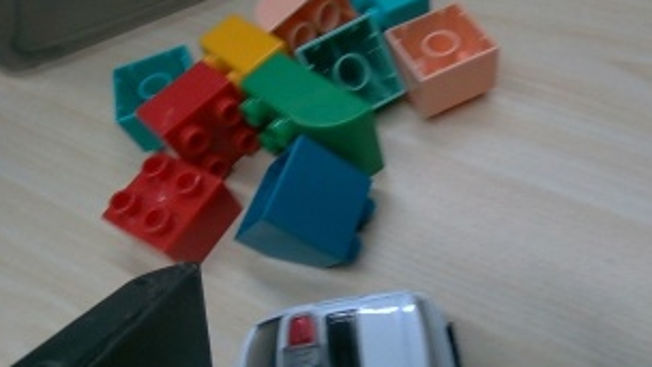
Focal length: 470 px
Operator: Suppose the red block seen at 176,209 gets nudged to the right in the picture; would it end up more centred?
A: yes B: no
Robot: A
Operator: Which way, right or left in the camera view, would the red block seen at 176,209 need to slide to close the horizontal gap with the teal block seen at 346,54?
A: left B: right
Robot: B
